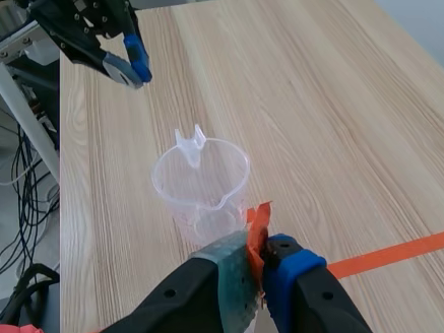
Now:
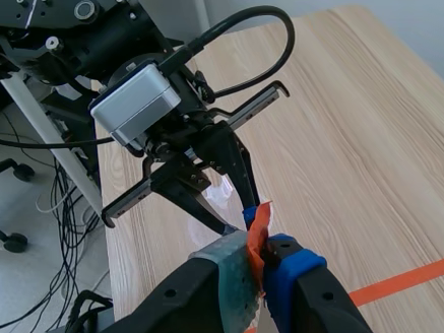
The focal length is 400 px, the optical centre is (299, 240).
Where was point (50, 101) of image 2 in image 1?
[18, 64]
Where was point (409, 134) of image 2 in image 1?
[400, 109]
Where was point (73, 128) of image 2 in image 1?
[42, 96]
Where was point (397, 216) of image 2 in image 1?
[385, 189]
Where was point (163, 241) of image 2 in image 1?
[124, 199]
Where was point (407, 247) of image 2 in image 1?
[394, 220]
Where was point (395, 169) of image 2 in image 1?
[384, 142]
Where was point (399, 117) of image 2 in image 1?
[390, 92]
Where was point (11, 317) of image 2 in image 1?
out of view
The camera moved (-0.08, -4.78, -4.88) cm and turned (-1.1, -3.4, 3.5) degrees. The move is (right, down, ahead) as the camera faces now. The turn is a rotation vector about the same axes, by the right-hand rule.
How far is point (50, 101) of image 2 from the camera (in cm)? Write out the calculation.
Same point in image 1: (18, 64)
Lens distortion: too large to triangulate
Depth ≈ 119.7 cm
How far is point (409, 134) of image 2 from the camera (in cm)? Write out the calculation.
Same point in image 1: (400, 109)
Lens distortion: small
With the camera's turn undone = (400, 109) rotated by (1.1, 3.4, -3.5) degrees = (418, 91)
Parallax in y = 91 - 134 = -43 px
Pixels from centre = 91 - 240 = -149 px
Depth = (focal length * move down - pixels from centre * move ahead) / parallax = (400 * (-4.78) - (-149) * (-4.88)) / (-43) = (-1912 - 727.12) / (-43) = -2639.12 / (-43) = 61.4 cm
